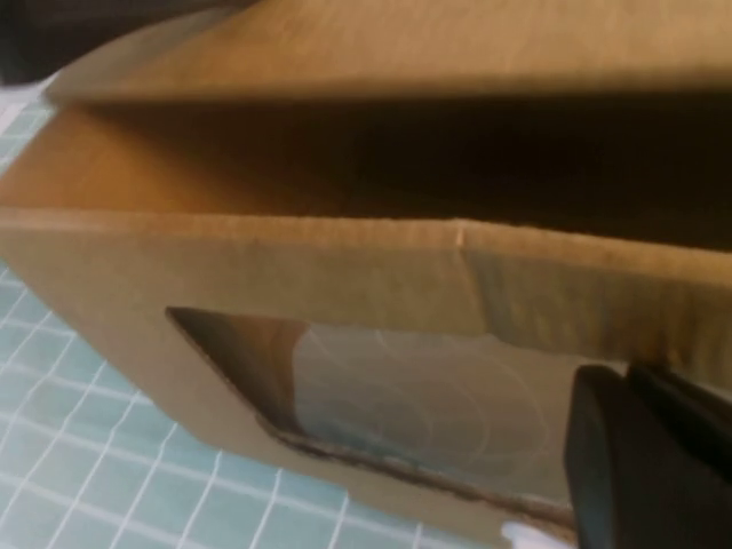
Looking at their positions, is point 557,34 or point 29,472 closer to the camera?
point 557,34

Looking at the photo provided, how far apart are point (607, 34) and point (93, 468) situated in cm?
45.1

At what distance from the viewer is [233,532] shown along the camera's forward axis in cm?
40.9

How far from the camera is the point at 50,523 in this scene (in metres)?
0.456

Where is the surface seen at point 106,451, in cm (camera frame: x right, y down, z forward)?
(-17.2, 11.7, 48.0)

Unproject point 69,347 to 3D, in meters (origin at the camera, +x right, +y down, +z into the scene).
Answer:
(-0.233, 0.053, 0.564)

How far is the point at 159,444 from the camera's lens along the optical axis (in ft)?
1.540

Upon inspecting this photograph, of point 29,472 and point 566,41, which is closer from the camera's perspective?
point 566,41

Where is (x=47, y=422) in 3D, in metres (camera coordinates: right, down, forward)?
(-0.229, 0.104, 0.517)

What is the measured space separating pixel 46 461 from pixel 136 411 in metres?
0.071

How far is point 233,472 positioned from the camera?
436 millimetres

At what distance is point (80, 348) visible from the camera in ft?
1.836

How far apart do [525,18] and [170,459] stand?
39.7 cm

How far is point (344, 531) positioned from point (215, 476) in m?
0.098

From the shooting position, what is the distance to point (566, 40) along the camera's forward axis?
125 mm

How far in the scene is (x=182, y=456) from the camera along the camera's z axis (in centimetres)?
45.6

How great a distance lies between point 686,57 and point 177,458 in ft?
1.355

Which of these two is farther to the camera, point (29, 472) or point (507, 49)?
point (29, 472)

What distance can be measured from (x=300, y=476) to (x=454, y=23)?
33.1cm

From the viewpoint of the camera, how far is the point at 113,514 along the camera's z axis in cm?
44.5

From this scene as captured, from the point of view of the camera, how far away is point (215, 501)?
427mm
